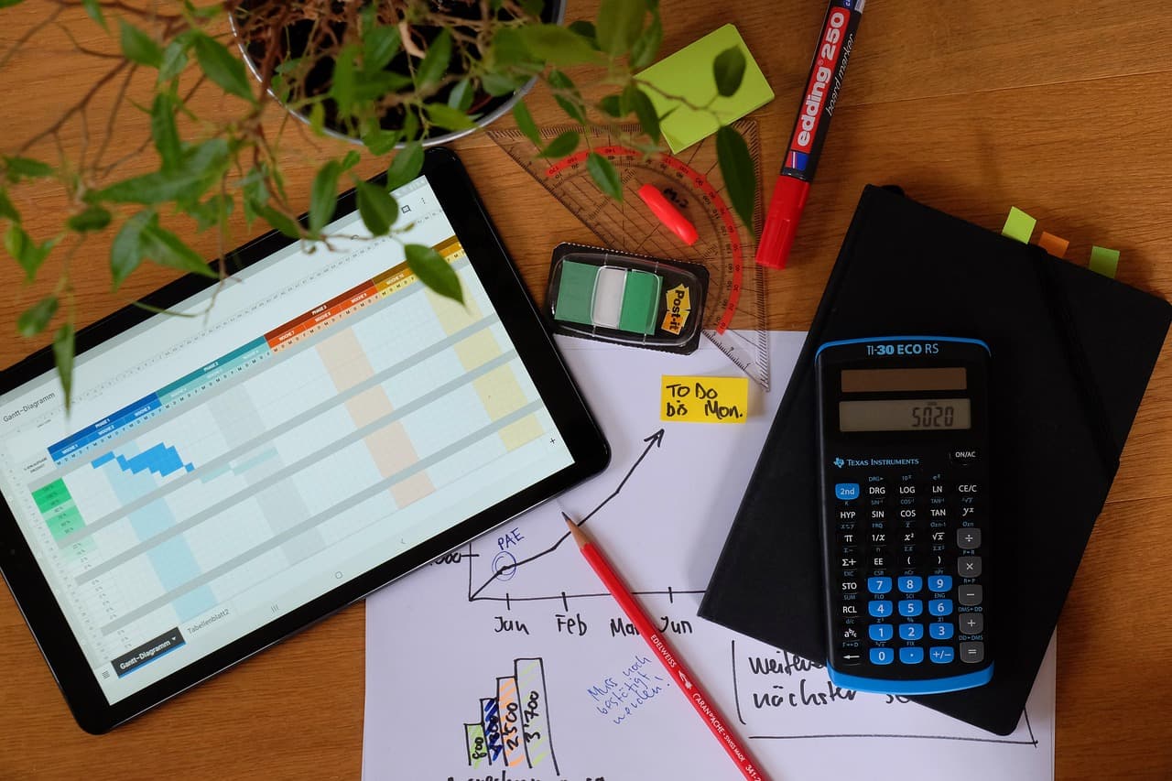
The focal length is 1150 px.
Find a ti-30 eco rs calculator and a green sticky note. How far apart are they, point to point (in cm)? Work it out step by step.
Ti-30 eco rs calculator: pixel (906, 513), depth: about 49.6 cm
Green sticky note: pixel (702, 88), depth: about 51.3 cm
Difference in the image plane: about 20.6 cm
Depth difference = 51.3 - 49.6 = 1.7 cm
Straight-line distance = sqrt(difference in the image plane^2 + depth difference^2) = sqrt(20.6^2 + 1.7^2) = 20.7 cm
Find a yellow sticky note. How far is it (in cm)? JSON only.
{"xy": [704, 399], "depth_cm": 53.0}
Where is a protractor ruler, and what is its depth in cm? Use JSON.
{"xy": [654, 237], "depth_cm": 53.2}
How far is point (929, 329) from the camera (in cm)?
50.7
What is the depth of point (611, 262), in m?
0.529
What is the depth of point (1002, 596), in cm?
50.6
